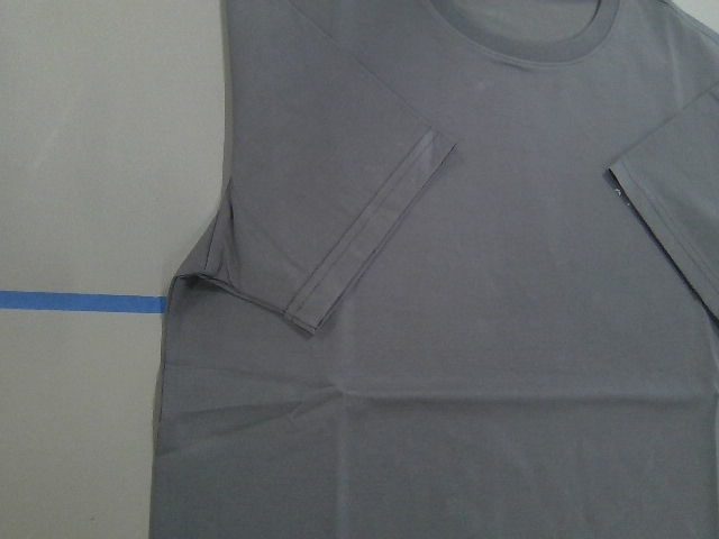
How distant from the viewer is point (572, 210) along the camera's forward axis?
1.293ft

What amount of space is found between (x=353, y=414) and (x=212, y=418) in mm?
84

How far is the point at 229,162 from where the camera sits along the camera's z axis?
1.116 feet

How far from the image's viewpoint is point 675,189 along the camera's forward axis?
0.420m

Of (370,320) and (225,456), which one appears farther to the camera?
(370,320)

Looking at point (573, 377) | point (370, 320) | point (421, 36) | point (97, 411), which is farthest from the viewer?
point (421, 36)

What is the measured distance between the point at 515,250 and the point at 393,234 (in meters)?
0.091

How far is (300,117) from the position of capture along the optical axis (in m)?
0.358

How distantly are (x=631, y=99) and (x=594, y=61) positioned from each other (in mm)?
44

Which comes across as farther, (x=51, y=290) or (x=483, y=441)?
(x=483, y=441)

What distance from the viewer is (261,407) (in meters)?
0.314

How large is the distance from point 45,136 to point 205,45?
0.384 ft

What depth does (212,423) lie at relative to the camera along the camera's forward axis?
0.306 metres

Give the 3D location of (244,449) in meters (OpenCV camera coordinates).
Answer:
(-0.068, 0.104, 0.308)

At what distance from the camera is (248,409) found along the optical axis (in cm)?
31.2

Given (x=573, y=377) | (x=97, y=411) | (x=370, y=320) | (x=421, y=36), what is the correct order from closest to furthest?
(x=97, y=411) → (x=370, y=320) → (x=573, y=377) → (x=421, y=36)

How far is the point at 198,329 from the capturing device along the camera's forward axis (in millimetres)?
315

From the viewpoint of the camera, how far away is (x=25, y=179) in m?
0.309

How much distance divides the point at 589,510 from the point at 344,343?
201 millimetres

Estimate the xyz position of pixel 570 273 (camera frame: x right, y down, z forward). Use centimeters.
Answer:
(15.4, 0.1, 38.3)

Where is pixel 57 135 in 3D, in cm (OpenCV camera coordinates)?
(-18.4, -8.4, 31.8)

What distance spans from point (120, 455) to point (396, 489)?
0.163 m

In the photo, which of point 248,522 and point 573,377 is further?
point 573,377
